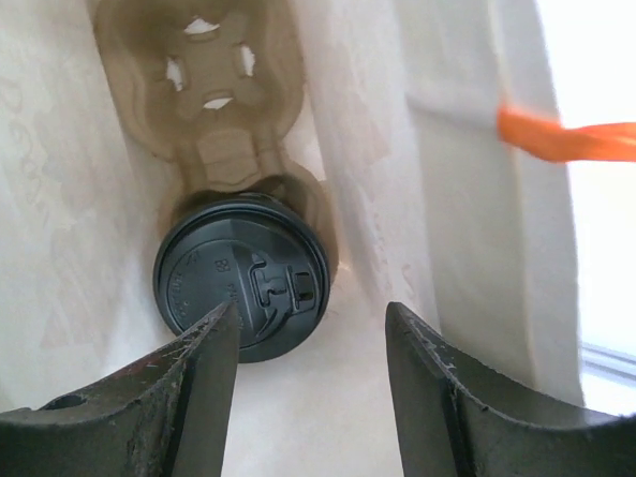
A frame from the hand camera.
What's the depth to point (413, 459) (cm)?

10.7 cm

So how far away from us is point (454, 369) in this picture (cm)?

9.1 cm

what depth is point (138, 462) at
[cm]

6.5 cm

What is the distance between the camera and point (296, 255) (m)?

0.192 m

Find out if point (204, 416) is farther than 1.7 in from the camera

Yes

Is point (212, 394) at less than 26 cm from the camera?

Yes

